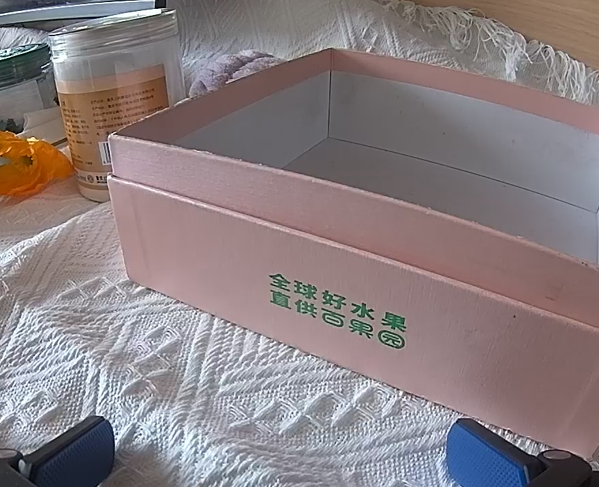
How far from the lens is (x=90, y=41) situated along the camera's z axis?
22.8 cm

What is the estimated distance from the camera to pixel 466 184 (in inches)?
11.70

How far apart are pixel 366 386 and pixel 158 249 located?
3.69 inches

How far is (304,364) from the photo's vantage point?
0.18 metres

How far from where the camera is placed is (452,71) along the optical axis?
0.29 meters

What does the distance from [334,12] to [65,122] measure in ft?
0.75

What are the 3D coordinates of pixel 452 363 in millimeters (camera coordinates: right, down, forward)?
(48, 36, 150)

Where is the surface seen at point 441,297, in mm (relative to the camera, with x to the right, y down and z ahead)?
(41, 15, 142)

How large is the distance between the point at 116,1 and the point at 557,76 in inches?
14.79

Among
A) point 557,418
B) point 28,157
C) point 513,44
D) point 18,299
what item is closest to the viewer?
point 557,418

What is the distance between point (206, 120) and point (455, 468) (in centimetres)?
17.9

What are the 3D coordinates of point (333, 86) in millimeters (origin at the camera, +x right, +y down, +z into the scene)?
(23, -104, 326)

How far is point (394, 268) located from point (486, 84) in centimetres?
19.1

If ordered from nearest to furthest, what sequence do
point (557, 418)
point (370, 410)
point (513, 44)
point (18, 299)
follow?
point (557, 418) < point (370, 410) < point (18, 299) < point (513, 44)

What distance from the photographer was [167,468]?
137mm

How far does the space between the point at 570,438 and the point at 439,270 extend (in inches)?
2.85

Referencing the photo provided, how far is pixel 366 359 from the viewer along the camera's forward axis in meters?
0.17

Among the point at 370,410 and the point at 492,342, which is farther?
the point at 370,410

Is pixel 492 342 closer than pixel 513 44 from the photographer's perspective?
Yes

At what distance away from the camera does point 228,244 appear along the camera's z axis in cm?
17.2

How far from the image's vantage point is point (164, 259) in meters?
0.19

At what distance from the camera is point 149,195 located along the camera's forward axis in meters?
0.18

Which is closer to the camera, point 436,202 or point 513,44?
point 436,202
